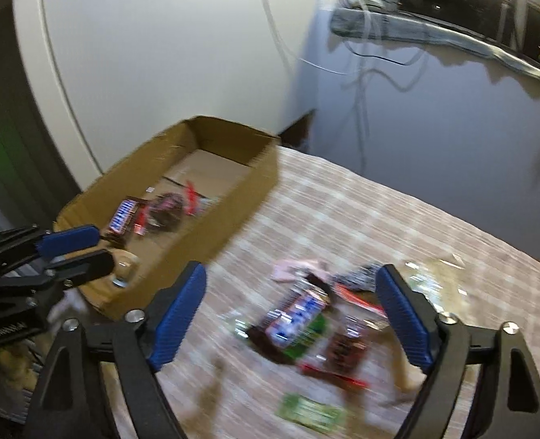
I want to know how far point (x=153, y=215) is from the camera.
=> About 26.3 cm from the camera.
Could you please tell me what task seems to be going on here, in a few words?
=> Sorting packaged snacks
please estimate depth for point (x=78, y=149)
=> That's 25.1 cm.
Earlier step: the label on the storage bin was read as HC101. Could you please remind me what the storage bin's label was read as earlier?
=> The storage bin's label was read as HC101.
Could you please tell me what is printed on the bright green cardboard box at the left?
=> The cardboard box is brown, not green.
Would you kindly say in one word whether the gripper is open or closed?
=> Open
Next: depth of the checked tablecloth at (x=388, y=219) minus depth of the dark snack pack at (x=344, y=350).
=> The checked tablecloth at (x=388, y=219) sits 11.0 cm further back.
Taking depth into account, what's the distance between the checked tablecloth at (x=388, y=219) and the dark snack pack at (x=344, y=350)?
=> Looks like 16.5 cm.
